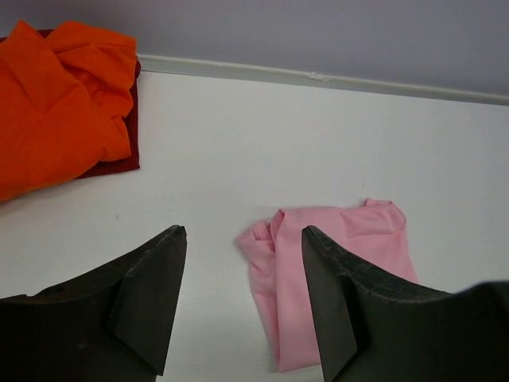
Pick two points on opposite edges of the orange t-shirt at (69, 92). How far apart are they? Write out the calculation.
Physical size: about 20.9 cm
Edge pixels: (69, 21), (69, 180)
Size in pixels = 180 - 21 = 159 px
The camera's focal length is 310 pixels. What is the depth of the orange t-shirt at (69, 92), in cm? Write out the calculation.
Distance from the camera = focal length * physical size / size in pixels = 310 * 20.9 / 159 = 40.7 cm
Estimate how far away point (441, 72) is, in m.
0.597
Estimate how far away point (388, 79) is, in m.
0.603
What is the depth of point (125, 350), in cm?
8.0
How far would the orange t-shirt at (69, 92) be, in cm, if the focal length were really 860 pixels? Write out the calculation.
Distance from the camera = focal length * physical size / size in pixels = 860 * 20.9 / 159 = 113.0 cm
